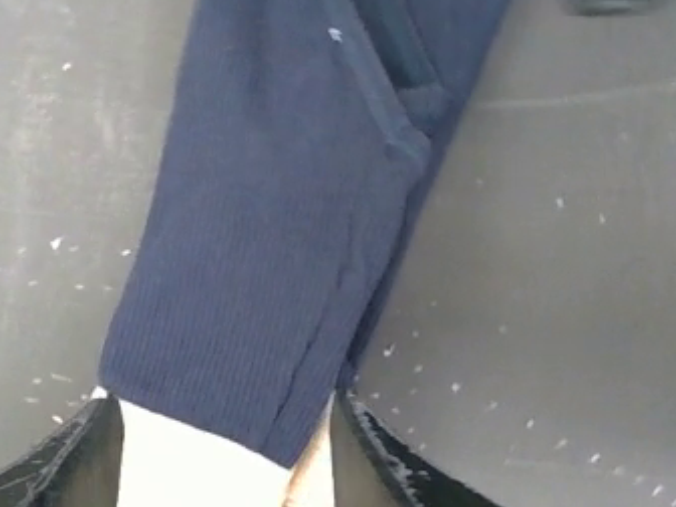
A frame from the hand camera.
1. Tell me how far into the scene the spot at pixel column 256, row 15 sits, measured from the camera. Round it. Tell me briefly.
Depth: 24 centimetres.
2. I'm trying to tell which is farther from the camera, the spot at pixel column 35, row 73 or the spot at pixel column 576, row 200. Tell me briefly.
The spot at pixel column 576, row 200, I'd say.
3. I'm trying to figure out if the spot at pixel column 347, row 343 or the spot at pixel column 411, row 425 is closer to the camera. Which? Tell me briefly.
The spot at pixel column 347, row 343, I think.
4. Say the depth of the spot at pixel column 373, row 318. Round it. Tell me briefly.
Approximately 26 centimetres.
5. What's the camera's distance to the spot at pixel column 600, row 73? Round it. Tell me briefly.
It's 28 centimetres away.
6. How far apart, point to point, are the spot at pixel column 373, row 318 and the spot at pixel column 411, row 425? Round it. Tell me briefly.
Best guess: 4 centimetres.
7. How far apart, point to point, are the spot at pixel column 256, row 15 and the spot at pixel column 35, row 73? Round it. Tell me briefly.
About 7 centimetres, straight-line.
8. Could you work out the distance between the spot at pixel column 576, row 200 and the spot at pixel column 600, row 73? Round it. Tell me briefly.
4 centimetres or so.
